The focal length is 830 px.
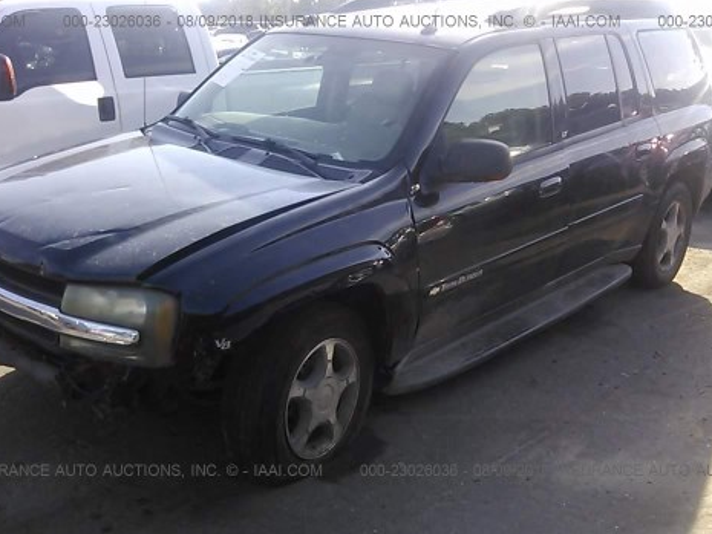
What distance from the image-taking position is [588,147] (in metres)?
4.66

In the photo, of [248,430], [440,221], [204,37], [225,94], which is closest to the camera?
[248,430]

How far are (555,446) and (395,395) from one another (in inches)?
30.7

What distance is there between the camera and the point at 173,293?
287 centimetres

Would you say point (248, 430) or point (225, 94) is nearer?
point (248, 430)

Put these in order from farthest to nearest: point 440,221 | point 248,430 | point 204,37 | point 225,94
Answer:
point 204,37
point 225,94
point 440,221
point 248,430

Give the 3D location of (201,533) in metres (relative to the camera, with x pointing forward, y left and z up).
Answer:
(3.14, 0.59, -1.02)

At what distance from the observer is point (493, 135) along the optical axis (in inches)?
162

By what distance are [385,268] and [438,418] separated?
3.33ft

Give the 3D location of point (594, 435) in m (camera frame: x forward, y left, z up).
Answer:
(3.99, -1.15, -0.81)

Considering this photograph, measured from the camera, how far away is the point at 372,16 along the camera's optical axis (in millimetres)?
4748

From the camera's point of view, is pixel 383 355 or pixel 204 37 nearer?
pixel 383 355

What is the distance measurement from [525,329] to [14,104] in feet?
13.1

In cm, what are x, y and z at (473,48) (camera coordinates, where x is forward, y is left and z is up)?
(406, -57, 106)

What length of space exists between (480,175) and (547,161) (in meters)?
0.87

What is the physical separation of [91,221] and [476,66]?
6.49ft

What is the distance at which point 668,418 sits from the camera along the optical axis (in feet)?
13.7

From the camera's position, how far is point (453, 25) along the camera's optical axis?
440 cm

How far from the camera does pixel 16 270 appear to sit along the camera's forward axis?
3181 mm

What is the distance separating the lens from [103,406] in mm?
2965

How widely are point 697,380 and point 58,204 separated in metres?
3.46

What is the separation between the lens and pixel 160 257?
9.61 feet
